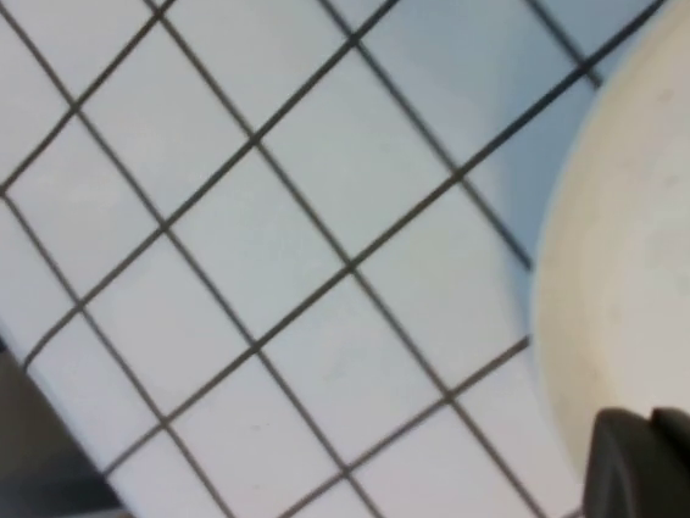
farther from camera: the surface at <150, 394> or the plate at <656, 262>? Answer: the surface at <150, 394>
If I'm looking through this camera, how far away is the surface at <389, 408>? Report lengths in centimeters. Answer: 22.4 cm
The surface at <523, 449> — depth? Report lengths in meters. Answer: 0.212 m
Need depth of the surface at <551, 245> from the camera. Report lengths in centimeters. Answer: 19.9 cm
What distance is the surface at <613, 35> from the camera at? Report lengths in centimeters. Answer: 18.9 cm
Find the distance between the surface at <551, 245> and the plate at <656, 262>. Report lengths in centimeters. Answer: 2.7 cm
